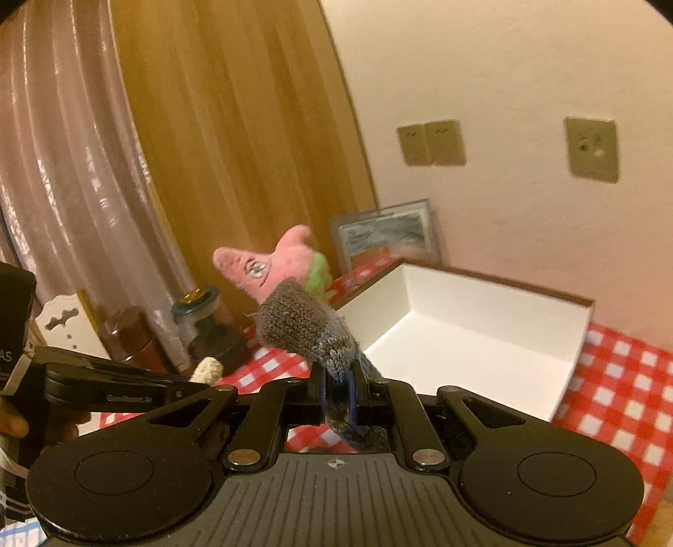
In the comparison between the grey-blue knitted sock at (306, 327) and the point at (427, 43), the closer to the camera is the grey-blue knitted sock at (306, 327).
The depth of the point at (140, 91) is 44 centimeters.
Comparing the point at (327, 198) and the point at (207, 251), the more distant object is the point at (327, 198).
